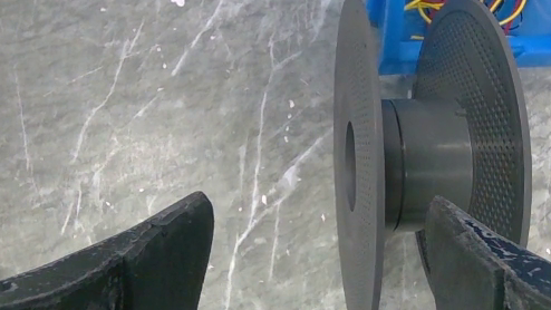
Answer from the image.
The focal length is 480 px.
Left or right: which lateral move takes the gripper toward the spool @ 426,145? right
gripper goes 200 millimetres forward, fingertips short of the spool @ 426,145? no
